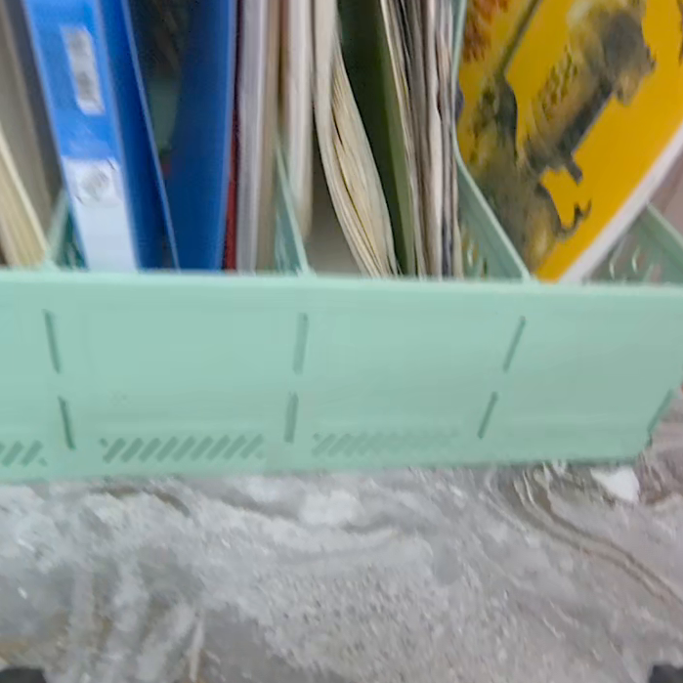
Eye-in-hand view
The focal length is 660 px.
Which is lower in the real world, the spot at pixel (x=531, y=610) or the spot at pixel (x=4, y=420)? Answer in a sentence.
The spot at pixel (x=531, y=610) is lower.

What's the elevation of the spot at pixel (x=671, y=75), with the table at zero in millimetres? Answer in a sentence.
Its height is 144 millimetres.

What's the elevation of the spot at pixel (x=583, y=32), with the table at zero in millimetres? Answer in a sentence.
It's 140 millimetres up.

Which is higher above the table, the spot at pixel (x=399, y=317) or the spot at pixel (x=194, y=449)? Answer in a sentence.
It's the spot at pixel (x=399, y=317).

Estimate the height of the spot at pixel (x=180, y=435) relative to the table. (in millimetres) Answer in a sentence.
Its height is 25 millimetres.

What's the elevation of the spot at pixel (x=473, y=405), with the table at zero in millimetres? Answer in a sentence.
It's 37 millimetres up.

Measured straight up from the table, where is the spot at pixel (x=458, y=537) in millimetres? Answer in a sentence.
Its height is 0 millimetres.

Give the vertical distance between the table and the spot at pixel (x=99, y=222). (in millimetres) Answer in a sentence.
It's 94 millimetres up.

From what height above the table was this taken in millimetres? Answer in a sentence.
The camera is at 216 millimetres.

